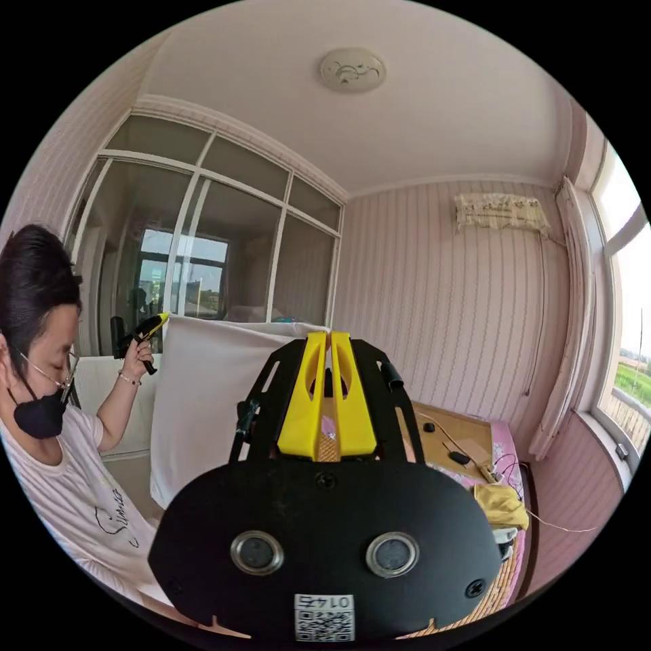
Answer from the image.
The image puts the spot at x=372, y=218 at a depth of 6.9 feet.
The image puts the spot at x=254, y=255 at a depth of 5.8 feet.
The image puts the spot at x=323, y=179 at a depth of 6.2 feet.
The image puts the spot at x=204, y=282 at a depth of 4.8 feet.
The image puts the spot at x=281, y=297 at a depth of 7.2 feet.
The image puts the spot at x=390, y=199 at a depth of 6.2 feet.
